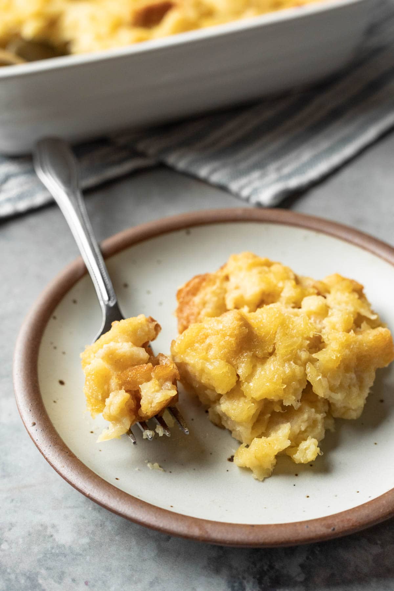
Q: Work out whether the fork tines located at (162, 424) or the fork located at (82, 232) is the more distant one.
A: The fork is farther.
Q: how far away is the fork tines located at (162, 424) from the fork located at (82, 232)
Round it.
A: About 12 centimetres apart.
